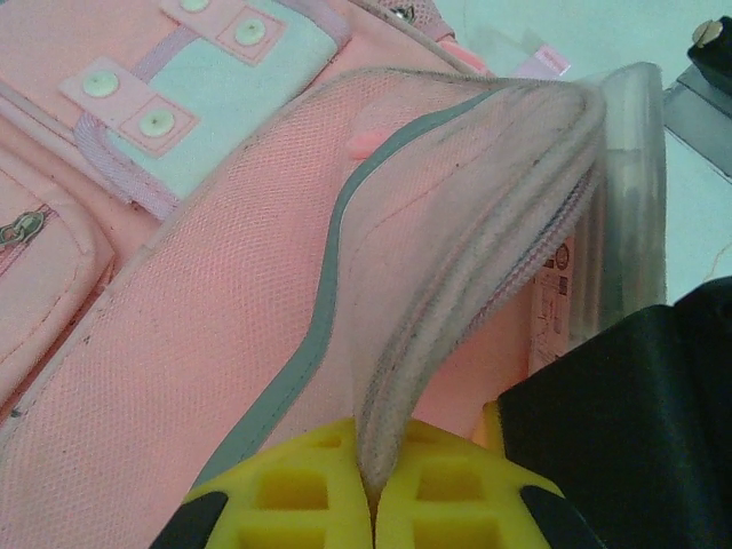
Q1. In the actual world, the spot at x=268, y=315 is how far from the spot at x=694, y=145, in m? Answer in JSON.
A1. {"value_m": 0.357}

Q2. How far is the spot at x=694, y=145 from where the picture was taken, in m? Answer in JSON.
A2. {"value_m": 0.340}

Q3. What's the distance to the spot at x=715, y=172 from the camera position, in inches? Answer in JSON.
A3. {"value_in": 13.3}

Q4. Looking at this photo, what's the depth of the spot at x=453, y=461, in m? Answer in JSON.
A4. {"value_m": 0.071}

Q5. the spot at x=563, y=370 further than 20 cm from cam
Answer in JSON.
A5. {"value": false}

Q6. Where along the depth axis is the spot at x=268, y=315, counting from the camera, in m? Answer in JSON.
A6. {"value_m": 0.152}

